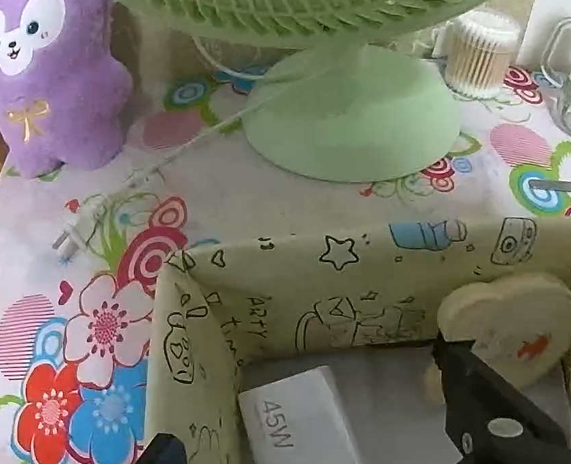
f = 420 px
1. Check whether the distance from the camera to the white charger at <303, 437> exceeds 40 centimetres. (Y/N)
N
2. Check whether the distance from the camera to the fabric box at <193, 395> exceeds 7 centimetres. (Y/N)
Y
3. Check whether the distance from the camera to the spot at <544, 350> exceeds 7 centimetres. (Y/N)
Y
